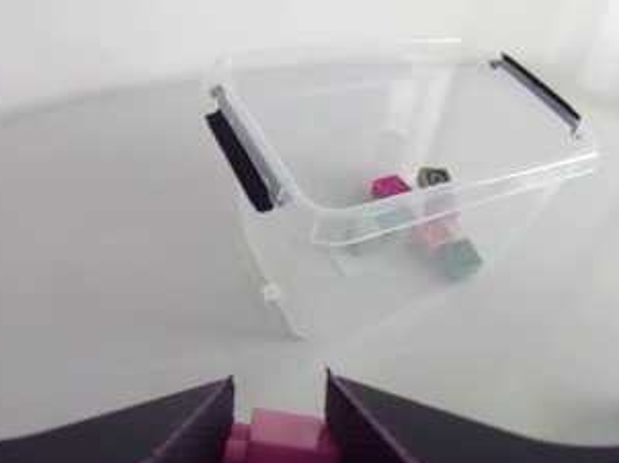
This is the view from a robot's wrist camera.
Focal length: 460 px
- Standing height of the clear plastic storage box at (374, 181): 177mm
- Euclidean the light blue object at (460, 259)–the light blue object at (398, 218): 185mm
